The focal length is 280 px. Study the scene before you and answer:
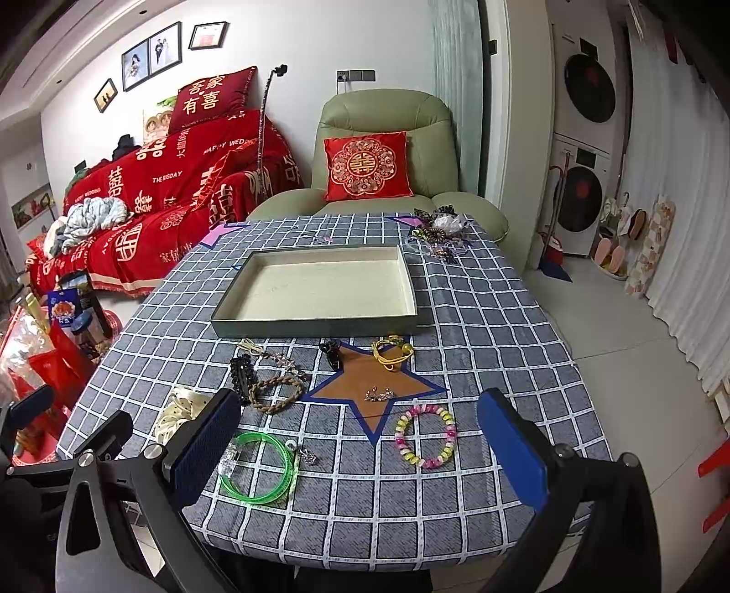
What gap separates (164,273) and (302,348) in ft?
4.526

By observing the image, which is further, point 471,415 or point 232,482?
point 471,415

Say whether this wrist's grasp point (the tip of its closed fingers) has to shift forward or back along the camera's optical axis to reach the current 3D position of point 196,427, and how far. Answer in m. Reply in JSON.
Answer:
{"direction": "back", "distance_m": 0.052}

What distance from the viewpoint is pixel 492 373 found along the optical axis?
0.313 m

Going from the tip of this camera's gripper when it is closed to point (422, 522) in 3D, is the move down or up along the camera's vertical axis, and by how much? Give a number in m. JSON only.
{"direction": "down", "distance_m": 0.149}

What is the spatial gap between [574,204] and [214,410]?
6.966 ft

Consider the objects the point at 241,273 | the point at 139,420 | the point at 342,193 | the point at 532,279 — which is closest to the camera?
the point at 139,420

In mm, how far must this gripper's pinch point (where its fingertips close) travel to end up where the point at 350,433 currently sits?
165

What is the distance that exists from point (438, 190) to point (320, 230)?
2.952ft

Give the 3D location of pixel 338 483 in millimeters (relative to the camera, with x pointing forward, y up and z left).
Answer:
(227, -160, 18)

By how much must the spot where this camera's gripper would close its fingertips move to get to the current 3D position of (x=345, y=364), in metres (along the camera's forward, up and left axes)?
(0.213, -0.029, 0.016)

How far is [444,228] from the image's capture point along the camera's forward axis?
59.3cm

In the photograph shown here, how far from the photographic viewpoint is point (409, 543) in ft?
0.574

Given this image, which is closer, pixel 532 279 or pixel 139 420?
pixel 139 420

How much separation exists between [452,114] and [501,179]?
1.658ft

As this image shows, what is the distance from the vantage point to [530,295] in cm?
43.3

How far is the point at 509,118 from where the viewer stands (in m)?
0.930

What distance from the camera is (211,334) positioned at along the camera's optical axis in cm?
39.0

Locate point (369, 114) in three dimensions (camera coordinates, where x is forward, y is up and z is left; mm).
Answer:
(1231, 1052, -63)

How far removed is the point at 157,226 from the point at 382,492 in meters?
1.593

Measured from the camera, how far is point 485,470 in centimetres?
22.2

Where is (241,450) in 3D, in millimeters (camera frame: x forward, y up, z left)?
(250, -146, 122)

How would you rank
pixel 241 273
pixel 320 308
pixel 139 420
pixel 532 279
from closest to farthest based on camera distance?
1. pixel 139 420
2. pixel 320 308
3. pixel 241 273
4. pixel 532 279

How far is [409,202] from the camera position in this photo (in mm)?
1115

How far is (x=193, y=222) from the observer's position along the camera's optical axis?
3.821 ft

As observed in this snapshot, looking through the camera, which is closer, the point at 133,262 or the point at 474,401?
the point at 474,401

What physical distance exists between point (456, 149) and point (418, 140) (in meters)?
0.229
